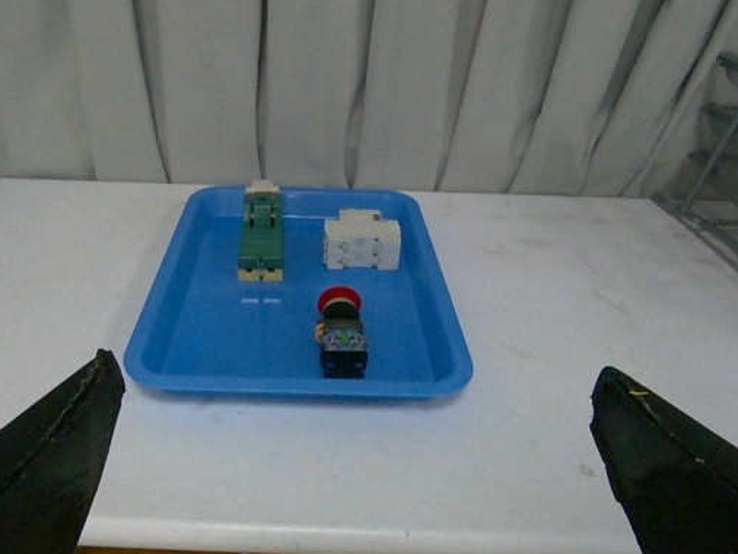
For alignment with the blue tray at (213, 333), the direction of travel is left.
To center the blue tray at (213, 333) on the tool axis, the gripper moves 8.0 centimetres to the left and 25.7 centimetres down.
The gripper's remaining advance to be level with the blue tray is 32.3 centimetres.
